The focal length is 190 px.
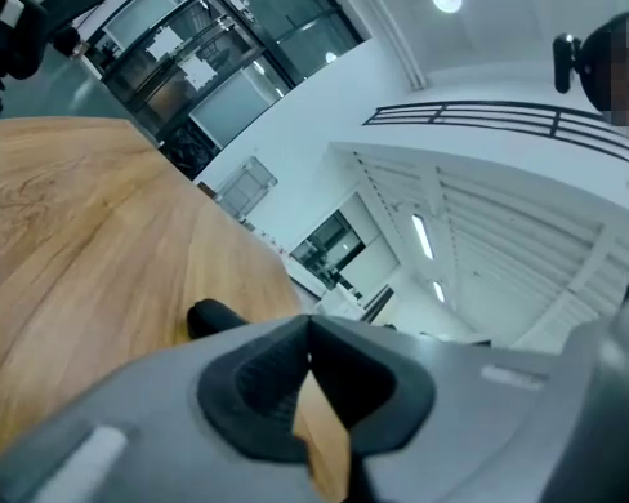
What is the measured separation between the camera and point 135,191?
34.2 cm

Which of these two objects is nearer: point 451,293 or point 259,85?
point 259,85

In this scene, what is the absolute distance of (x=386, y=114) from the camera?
9.236 feet

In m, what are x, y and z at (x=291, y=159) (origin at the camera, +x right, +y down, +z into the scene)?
(-0.379, -1.571, 3.051)

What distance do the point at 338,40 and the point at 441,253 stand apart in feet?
15.061

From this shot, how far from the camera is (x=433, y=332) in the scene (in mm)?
4716

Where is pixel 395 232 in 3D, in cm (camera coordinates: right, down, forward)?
(204.1, -43.7, 474.4)

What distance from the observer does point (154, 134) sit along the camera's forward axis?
2256 mm

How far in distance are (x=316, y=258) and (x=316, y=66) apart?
4.273 meters

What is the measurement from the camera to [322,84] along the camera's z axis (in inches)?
101.93

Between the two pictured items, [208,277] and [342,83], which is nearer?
[208,277]

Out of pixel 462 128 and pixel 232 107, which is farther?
pixel 232 107

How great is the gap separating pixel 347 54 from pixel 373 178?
2.440 meters

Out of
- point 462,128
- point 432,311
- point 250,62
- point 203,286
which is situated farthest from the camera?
point 432,311

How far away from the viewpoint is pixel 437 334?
15.125 ft

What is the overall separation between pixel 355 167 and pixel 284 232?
190.2cm

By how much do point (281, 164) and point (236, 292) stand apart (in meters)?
3.028

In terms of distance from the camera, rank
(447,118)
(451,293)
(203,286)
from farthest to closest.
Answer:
(451,293) > (447,118) > (203,286)

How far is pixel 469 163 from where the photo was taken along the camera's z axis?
1294 mm

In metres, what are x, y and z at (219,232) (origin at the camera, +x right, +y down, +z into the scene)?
(-0.327, -0.058, 0.625)

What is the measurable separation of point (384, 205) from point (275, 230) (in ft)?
8.030

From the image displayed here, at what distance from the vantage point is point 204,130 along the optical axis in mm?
2589

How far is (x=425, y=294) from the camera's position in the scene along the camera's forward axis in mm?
5343
